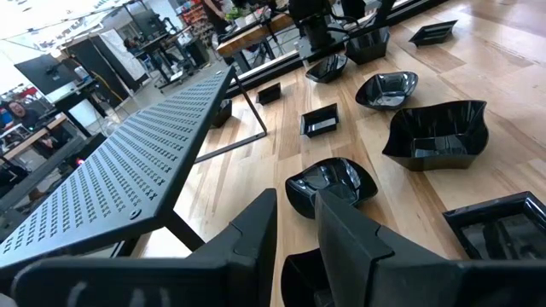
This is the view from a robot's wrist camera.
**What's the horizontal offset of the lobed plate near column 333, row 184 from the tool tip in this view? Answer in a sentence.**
I'd say 51 mm to the right.

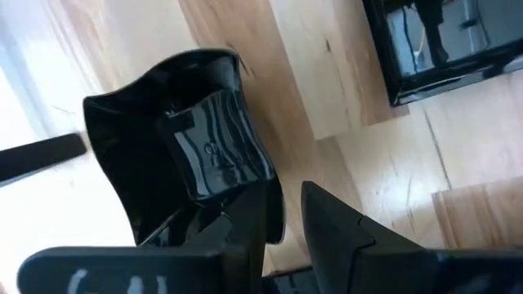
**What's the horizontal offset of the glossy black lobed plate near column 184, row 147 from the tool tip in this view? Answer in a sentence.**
I'd say 54 mm to the left.

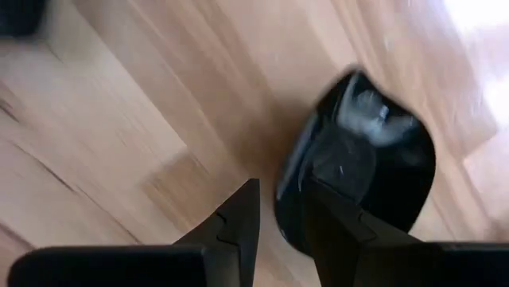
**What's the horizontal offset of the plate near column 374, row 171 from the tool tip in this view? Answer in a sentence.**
I'd say 46 mm to the right.

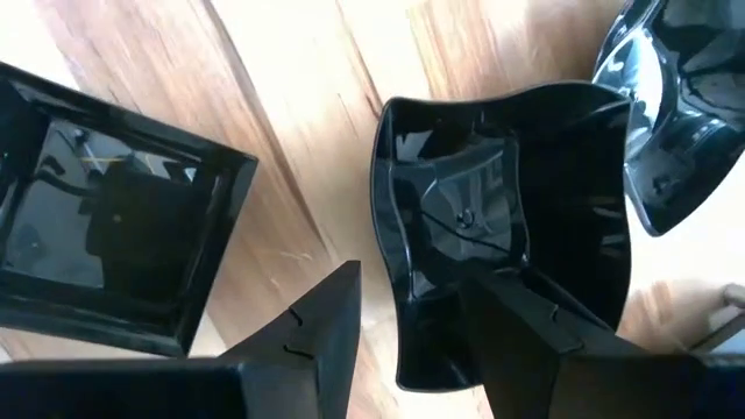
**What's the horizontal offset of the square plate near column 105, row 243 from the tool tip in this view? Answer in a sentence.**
I'd say 87 mm to the left.

